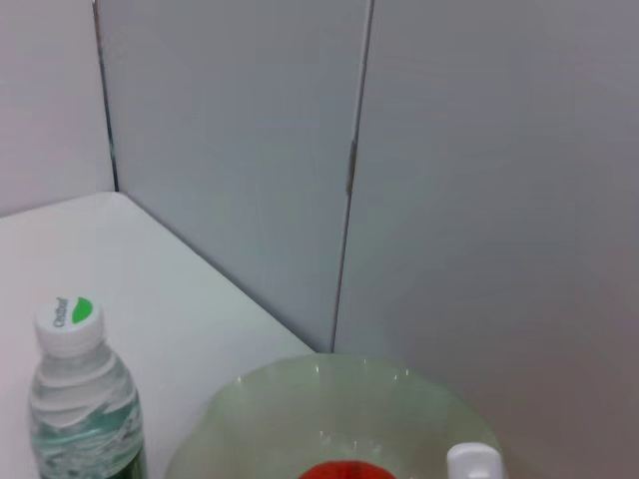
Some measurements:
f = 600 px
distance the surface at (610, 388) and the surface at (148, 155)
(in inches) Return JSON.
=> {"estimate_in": 21.3}
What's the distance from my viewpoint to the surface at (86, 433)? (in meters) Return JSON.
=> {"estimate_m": 0.322}
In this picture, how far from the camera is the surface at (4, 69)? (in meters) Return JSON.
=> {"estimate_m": 0.645}
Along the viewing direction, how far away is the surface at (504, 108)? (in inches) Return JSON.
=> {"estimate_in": 13.5}
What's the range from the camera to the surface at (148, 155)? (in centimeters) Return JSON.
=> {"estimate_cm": 70.0}
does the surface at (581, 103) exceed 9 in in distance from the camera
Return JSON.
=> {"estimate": true}
